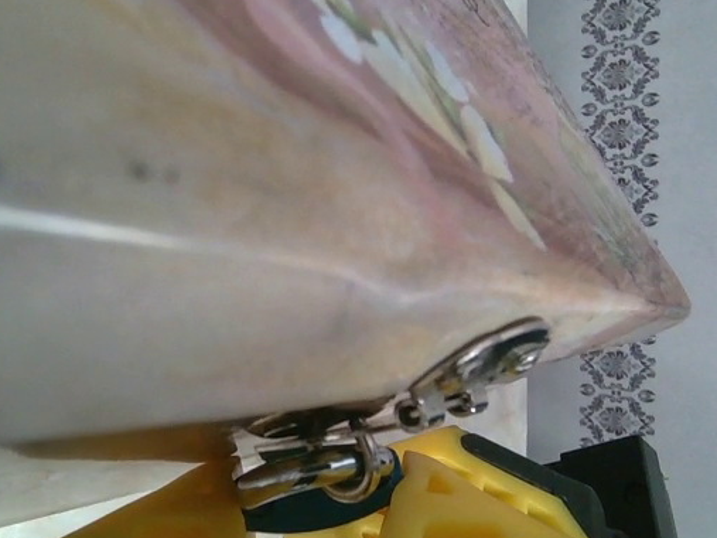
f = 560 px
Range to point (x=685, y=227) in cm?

~56.7 centimetres.

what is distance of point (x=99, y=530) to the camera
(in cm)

~6.5 centimetres.

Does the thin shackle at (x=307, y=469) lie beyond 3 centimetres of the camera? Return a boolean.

True

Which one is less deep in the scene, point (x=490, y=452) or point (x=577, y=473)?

Point (x=490, y=452).

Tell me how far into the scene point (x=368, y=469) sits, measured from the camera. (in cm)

~7.3 centimetres.

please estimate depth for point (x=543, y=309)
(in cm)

~7.4 centimetres.

